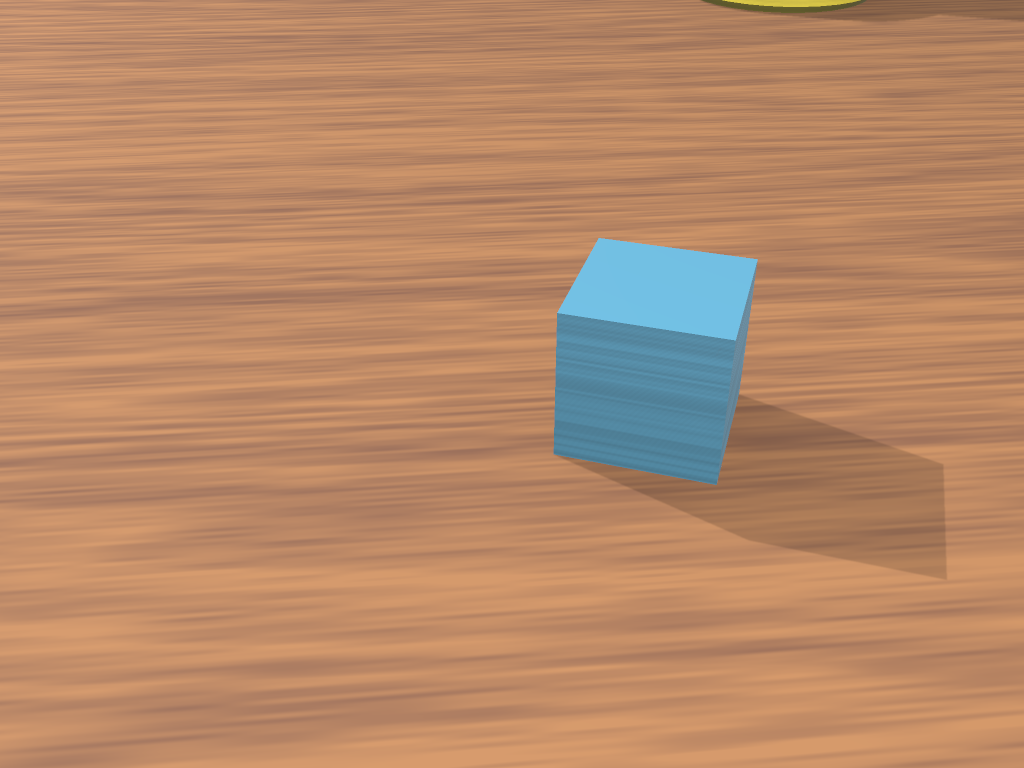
Operator: What is the range offset of the spot at [674, 373] behind the spot at [757, 730]?
A: 4 cm
B: 8 cm
Robot: A
Operator: The cube at [652, 358] or the spot at [575, 262], farther from camera?
A: the cube at [652, 358]
B: the spot at [575, 262]
Robot: B
Operator: Let me know the depth of the spot at [329, 352].
A: 28 cm
B: 43 cm
Robot: A
Operator: Give me the depth of the spot at [698, 449].
A: 23 cm
B: 46 cm
C: 90 cm
Robot: A
